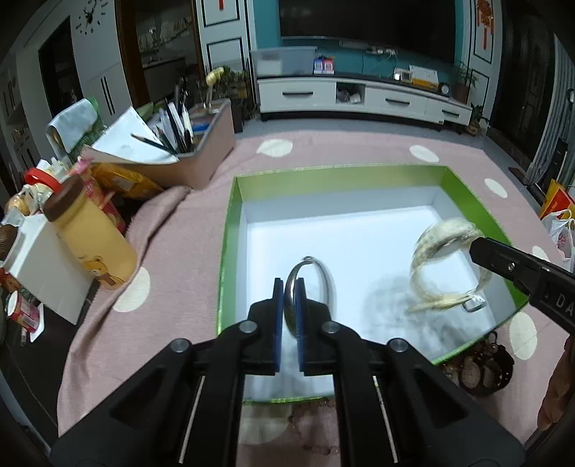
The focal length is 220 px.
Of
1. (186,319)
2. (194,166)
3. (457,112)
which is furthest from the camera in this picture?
(457,112)

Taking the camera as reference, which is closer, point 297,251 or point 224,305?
point 224,305

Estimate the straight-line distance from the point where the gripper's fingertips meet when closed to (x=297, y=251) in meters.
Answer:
0.112

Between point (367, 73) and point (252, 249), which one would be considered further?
point (367, 73)

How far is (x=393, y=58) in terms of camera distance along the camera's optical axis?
54.44 inches

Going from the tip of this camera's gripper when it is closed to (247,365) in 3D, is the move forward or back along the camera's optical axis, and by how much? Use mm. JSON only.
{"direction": "back", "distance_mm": 67}

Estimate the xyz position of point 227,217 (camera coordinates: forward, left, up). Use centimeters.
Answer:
(17.8, 5.0, 0.8)

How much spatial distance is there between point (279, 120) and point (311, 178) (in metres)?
1.694

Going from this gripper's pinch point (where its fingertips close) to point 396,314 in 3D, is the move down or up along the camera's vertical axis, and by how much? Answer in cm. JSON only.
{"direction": "down", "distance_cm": 4.9}

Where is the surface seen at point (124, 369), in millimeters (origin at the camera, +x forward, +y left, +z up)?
(144, 168, -147)

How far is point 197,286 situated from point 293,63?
171.0 cm

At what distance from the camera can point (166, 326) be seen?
0.606 ft

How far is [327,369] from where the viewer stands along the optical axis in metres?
0.063

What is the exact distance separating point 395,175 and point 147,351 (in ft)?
1.109

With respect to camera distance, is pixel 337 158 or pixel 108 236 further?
pixel 337 158

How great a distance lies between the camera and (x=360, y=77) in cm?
141.3

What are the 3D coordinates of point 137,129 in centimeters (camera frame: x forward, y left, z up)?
(29.7, 26.7, 17.4)

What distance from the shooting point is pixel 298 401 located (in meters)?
0.089

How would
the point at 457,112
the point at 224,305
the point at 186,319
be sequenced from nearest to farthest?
the point at 224,305
the point at 186,319
the point at 457,112

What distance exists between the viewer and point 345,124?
1.591 metres

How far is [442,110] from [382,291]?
2125 mm

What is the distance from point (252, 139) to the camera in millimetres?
450

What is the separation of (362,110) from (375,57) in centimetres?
59.9

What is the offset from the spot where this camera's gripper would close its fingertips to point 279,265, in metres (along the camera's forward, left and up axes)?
(0.100, 0.008, -0.005)

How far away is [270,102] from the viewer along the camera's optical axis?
153.5 cm

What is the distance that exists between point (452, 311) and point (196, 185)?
39.1 centimetres

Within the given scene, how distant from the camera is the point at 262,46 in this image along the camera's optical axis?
4.628ft
